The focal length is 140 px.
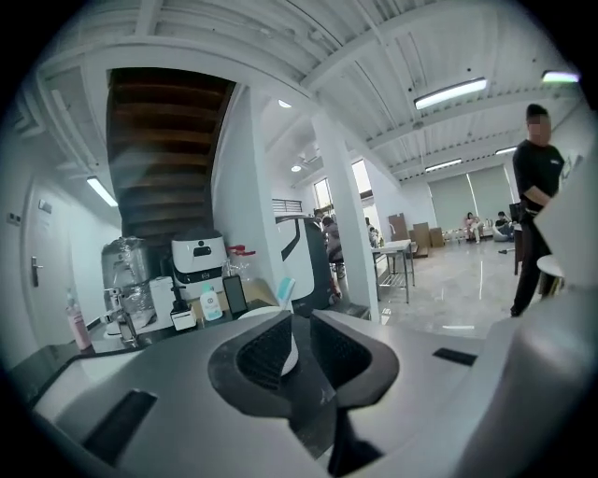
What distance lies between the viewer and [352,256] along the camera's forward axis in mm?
1398

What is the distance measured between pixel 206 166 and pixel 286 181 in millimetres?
6072

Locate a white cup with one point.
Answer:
(249, 313)

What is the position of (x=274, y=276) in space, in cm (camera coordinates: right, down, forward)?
(-17.2, 24.4, 88.3)

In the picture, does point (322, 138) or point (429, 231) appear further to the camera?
point (429, 231)

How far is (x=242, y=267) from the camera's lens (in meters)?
0.904

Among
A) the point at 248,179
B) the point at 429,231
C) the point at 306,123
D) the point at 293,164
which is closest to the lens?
the point at 248,179

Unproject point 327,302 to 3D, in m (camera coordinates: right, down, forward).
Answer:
(0.296, 0.702, 1.476)

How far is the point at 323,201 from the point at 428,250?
4948 mm

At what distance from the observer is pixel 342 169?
52.79 inches

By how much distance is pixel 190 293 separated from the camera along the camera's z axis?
3.352 ft

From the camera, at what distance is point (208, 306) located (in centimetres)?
38.5

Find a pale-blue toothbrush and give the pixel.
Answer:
(285, 288)

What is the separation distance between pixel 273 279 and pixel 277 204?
6.136 m

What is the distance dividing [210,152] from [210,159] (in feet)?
0.283

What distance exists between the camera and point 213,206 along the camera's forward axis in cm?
216.5

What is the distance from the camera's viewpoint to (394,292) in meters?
1.987

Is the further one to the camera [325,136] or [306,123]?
[306,123]

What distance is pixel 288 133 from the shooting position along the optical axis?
4.223m
